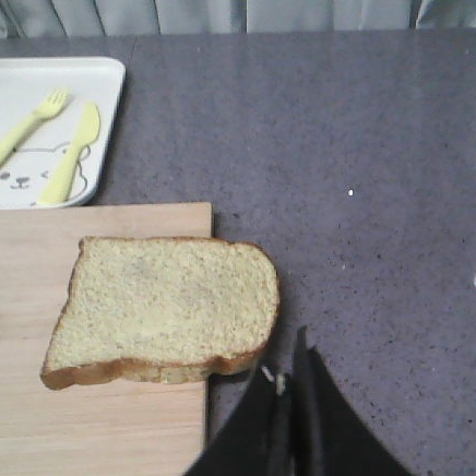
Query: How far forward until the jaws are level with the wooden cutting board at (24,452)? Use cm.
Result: Roughly 14.7 centimetres.
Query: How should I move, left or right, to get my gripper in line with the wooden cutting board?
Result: Left.
